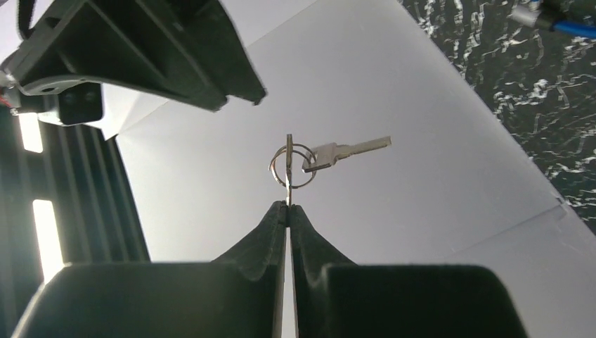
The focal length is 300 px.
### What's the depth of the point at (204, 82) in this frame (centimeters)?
16.7 centimeters

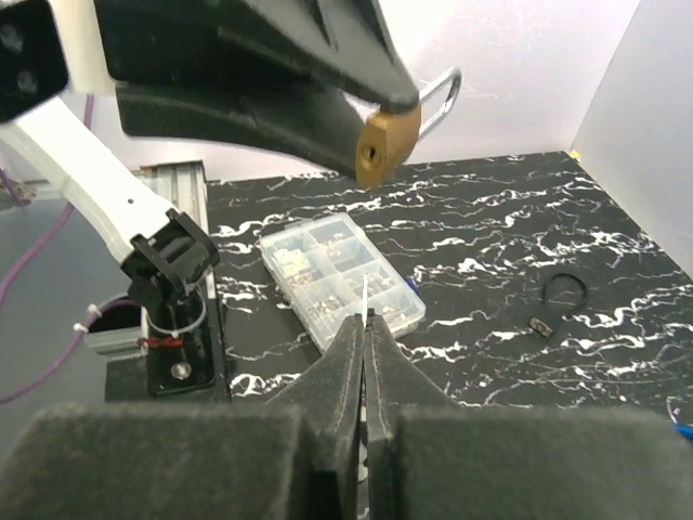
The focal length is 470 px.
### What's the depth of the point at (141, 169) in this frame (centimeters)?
77.7 centimeters

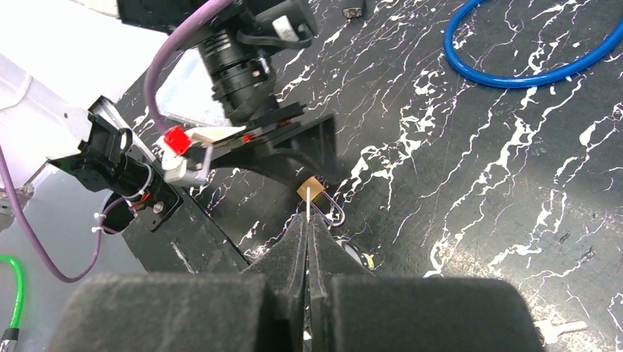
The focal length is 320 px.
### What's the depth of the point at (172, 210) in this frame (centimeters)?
49.7 centimeters

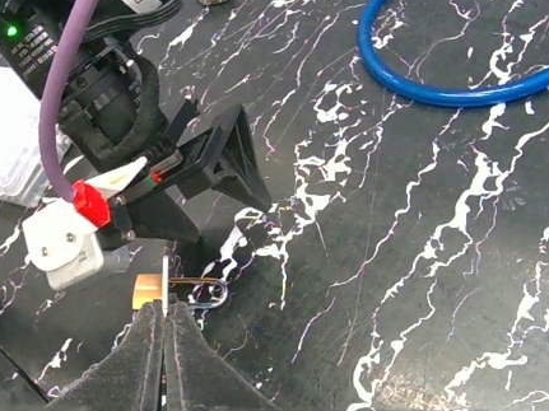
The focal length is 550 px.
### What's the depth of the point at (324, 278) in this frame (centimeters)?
40.2 centimeters

